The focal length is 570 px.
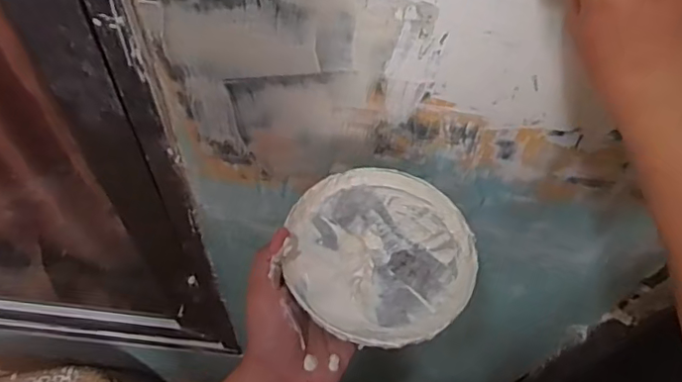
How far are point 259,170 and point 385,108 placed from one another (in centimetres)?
17.6

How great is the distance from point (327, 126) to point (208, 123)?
0.116 m

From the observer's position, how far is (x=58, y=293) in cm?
137.0

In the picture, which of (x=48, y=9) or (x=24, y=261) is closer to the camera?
(x=48, y=9)

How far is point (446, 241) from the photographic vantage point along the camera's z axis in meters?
0.462

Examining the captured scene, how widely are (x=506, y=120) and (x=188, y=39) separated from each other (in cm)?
27.9

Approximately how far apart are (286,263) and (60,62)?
281mm

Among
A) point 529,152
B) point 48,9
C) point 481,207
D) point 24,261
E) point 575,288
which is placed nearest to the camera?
point 48,9

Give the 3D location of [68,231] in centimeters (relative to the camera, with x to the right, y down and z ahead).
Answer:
(-58.6, 8.6, 123.0)

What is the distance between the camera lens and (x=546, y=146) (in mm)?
525

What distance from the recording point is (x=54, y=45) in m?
0.496

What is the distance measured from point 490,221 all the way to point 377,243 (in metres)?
0.228

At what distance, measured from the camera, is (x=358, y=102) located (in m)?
0.501

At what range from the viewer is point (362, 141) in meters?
0.545

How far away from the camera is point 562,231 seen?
0.651 meters

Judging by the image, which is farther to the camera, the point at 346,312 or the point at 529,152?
the point at 529,152

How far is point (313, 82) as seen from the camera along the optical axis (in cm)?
48.9

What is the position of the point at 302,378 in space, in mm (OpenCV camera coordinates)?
(-27, 134, 406)

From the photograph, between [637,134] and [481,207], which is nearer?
[637,134]

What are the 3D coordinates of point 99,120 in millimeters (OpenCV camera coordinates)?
(-243, -71, 573)

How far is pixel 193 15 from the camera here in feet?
1.439

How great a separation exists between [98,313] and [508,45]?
0.995m

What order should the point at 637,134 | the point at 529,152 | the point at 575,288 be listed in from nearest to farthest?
the point at 637,134, the point at 529,152, the point at 575,288
